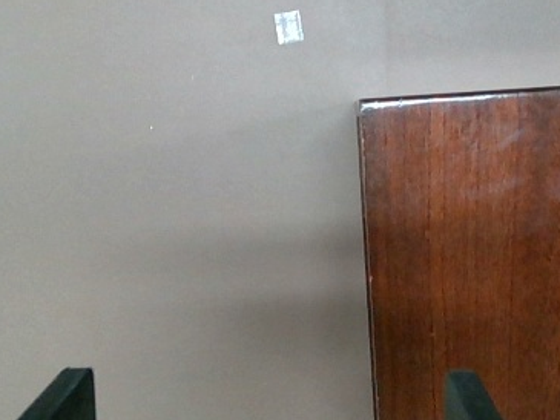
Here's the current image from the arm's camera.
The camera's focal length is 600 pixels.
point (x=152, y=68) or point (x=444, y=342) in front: point (x=444, y=342)
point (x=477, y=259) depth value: 0.370 meters
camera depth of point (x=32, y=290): 0.630 meters
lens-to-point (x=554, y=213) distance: 0.360 meters
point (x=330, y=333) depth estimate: 0.606 meters
